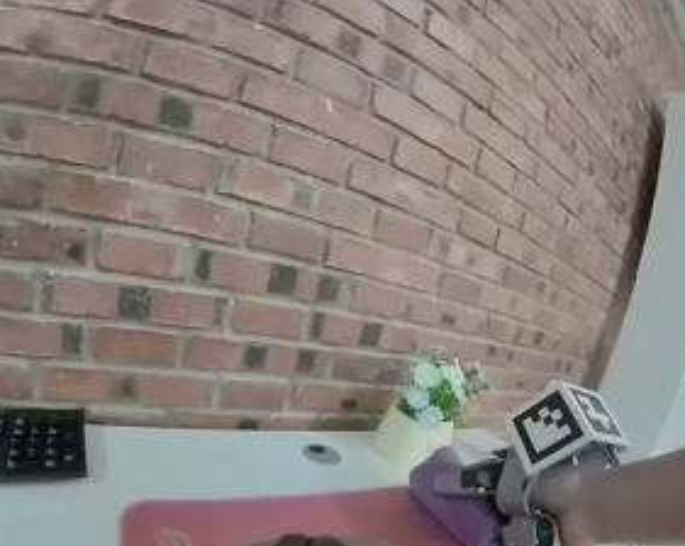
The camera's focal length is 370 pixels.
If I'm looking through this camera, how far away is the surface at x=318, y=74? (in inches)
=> 19.7 inches.
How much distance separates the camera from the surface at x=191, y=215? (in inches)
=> 17.3 inches.
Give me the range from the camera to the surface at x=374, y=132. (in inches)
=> 22.0 inches.
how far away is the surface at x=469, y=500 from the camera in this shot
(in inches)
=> 13.1 inches.
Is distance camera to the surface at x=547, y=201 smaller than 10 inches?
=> Nope.
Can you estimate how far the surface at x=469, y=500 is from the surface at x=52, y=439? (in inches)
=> 17.9 inches.
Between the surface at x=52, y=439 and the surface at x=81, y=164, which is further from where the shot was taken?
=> The surface at x=81, y=164.
